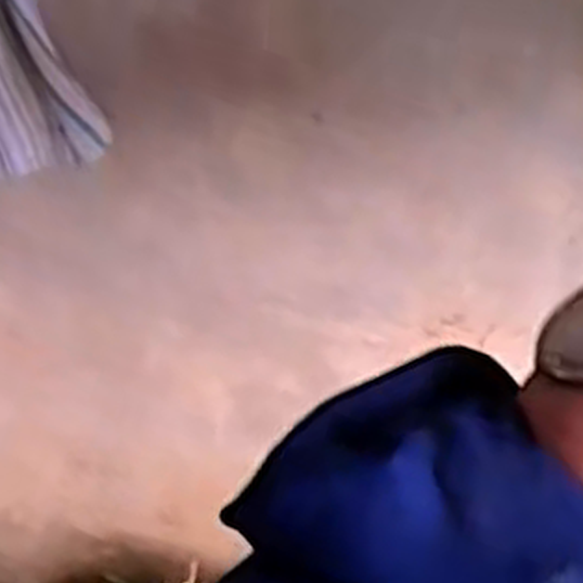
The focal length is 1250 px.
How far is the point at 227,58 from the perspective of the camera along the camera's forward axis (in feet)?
2.609

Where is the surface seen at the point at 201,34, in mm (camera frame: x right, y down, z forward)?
(-57, -165, 791)

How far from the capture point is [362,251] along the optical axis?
0.879 meters

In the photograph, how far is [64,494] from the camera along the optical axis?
1241 millimetres

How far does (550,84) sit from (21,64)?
330mm

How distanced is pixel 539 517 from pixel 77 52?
2.111ft

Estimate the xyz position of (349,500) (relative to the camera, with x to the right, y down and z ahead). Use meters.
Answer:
(0.011, 0.040, 0.247)

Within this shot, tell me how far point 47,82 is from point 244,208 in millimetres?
169

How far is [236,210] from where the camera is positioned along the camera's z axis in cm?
88.7

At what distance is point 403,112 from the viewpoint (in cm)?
78.9

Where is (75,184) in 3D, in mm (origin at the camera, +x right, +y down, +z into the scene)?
(-159, -79, 913)

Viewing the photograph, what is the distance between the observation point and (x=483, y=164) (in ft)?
2.618

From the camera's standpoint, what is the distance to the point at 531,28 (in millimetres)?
724

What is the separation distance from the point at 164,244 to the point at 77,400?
9.29 inches

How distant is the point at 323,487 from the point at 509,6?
52.1 centimetres

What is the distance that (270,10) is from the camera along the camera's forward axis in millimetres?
758

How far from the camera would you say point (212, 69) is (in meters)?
0.809
